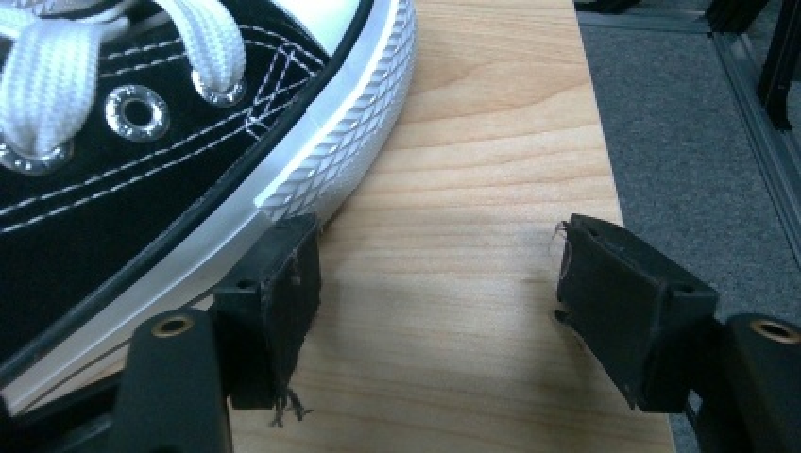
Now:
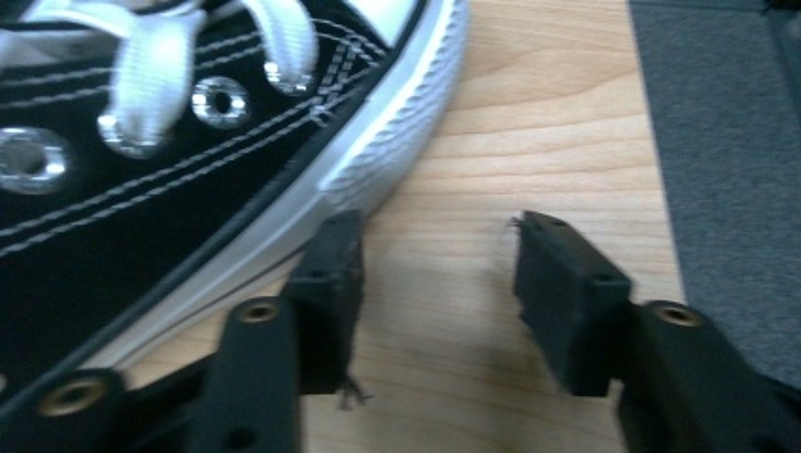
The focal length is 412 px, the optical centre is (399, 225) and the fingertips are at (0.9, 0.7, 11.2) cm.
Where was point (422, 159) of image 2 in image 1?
[372, 173]
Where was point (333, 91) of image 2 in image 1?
[266, 101]
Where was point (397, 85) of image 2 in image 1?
[341, 96]
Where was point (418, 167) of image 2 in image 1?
[368, 181]
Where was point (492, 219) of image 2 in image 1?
[448, 234]
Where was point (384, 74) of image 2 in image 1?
[326, 84]
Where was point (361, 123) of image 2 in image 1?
[300, 135]
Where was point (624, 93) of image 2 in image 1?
[576, 104]
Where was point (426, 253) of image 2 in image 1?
[378, 272]
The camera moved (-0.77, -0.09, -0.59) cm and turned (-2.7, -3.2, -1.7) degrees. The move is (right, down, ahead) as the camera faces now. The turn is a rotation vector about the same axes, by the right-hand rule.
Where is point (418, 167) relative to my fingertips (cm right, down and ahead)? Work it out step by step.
In image 1: (368, 181)
Lens distortion: small
Corrected for the turn = (368, 181) rotated by (2.7, 3.2, 1.7) degrees = (393, 161)
Shift in x = 393 - 418 = -25 px
Pixels from centre = 393 - 399 = -6 px
Depth = (focal length · move right - pixels from centre · move ahead) / shift = (412 · (-0.77) - (-6) · (-0.59)) / (-25) = (-317.24 - 3.54) / (-25) = -320.78 / (-25) = 12.8 cm
Right of the camera = (x - centre x) · depth / focal length = (418 - 399) · 12.8 / 412 = 0.6 cm
Down from the camera = (y - centre y) · depth / focal length = (167 - 225) · 12.8 / 412 = -1.8 cm
Offset = (right, down, depth) - fingertips = (0.6, -1.8, 12.8) - (0.9, 0.7, 11.2) = (-0.3, -2.5, 1.6) cm
Between the fingers? no
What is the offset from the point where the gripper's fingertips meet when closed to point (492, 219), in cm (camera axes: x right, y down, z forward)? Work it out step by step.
In image 1: (448, 234)
Lens distortion: small
Corrected for the turn = (448, 234) rotated by (2.7, 3.2, 1.7) degrees = (472, 216)
Shift in x = 472 - 492 = -20 px
Pixels from centre = 472 - 399 = 73 px
Depth = (focal length · move right - pixels from centre · move ahead) / shift = (412 · (-0.77) - 73 · (-0.59)) / (-20) = (-317.24 - (-43.07)) / (-20) = -274.17 / (-20) = 13.7 cm
Right of the camera = (x - centre x) · depth / focal length = (492 - 399) · 13.7 / 412 = 3.1 cm
Down from the camera = (y - centre y) · depth / focal length = (219 - 225) · 13.7 / 412 = -0.2 cm
Offset = (right, down, depth) - fingertips = (3.1, -0.2, 13.7) - (0.9, 0.7, 11.2) = (2.2, -0.9, 2.5) cm
Between the fingers? no
